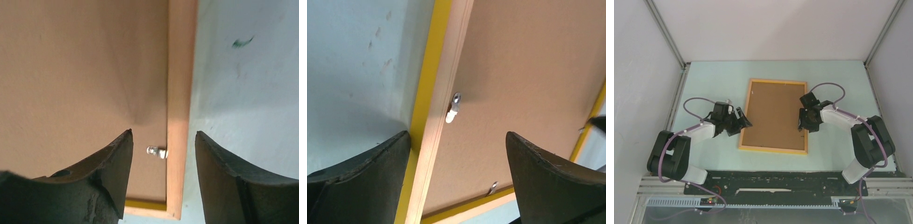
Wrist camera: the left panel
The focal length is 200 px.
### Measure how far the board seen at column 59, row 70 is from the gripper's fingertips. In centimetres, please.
I'd put it at 9.3cm.

